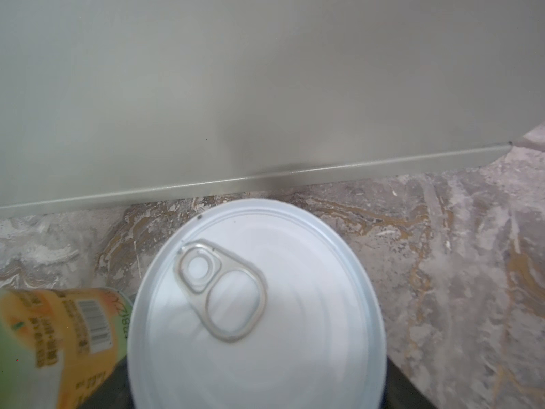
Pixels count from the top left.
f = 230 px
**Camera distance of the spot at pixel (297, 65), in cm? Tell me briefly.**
From the lens, the spot at pixel (297, 65) is about 7.1 cm away.

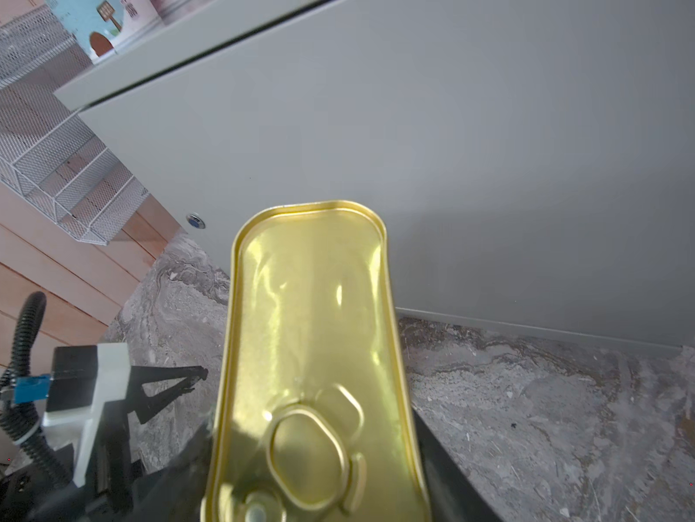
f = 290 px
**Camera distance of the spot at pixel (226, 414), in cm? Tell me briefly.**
From the lens, the spot at pixel (226, 414) is about 7.6 cm away.

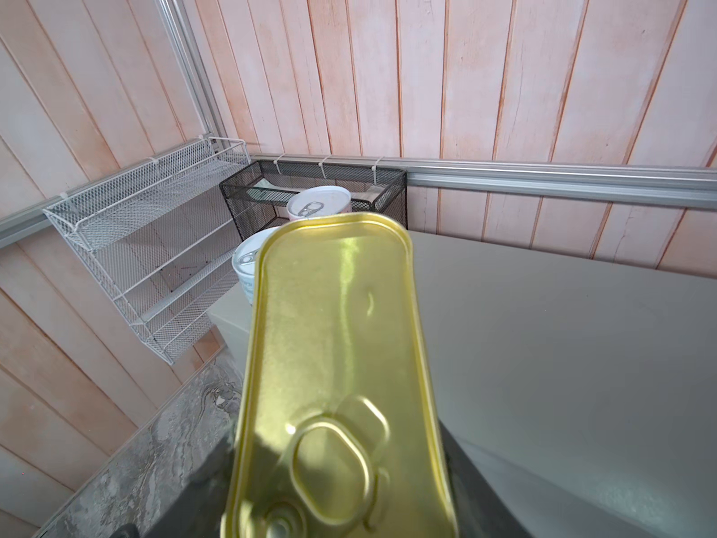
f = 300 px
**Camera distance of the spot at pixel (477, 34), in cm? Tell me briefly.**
From the lens, the spot at pixel (477, 34) is about 37.6 cm away.

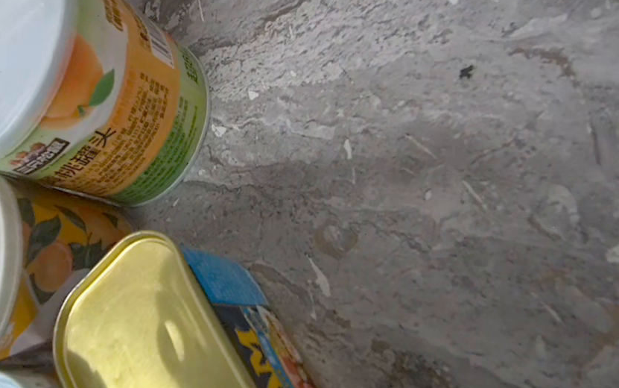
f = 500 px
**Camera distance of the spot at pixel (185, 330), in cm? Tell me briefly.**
From the lens, the spot at pixel (185, 330) is about 13.5 cm away.

